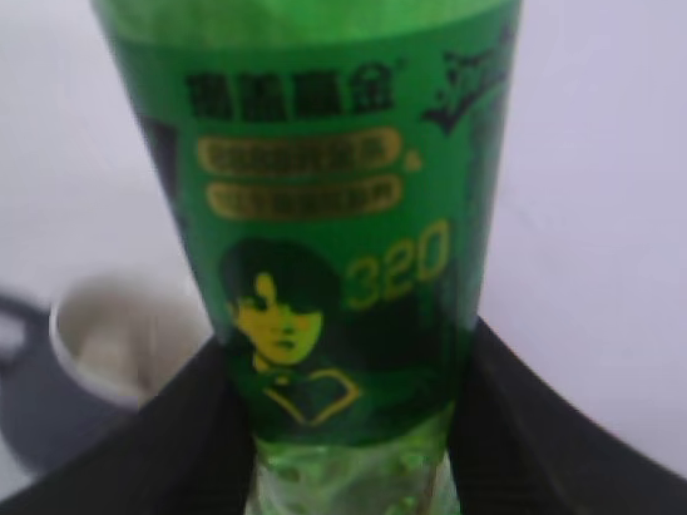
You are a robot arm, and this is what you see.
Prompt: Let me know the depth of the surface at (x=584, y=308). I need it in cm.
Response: 39.8 centimeters

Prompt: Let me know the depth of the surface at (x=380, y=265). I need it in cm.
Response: 7.7 centimeters

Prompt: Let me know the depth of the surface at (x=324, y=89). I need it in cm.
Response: 6.2 centimeters

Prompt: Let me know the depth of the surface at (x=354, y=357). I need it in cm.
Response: 8.6 centimeters

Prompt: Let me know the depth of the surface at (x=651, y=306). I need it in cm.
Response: 37.8 centimeters

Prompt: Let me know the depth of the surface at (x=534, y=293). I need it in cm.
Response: 41.1 centimeters

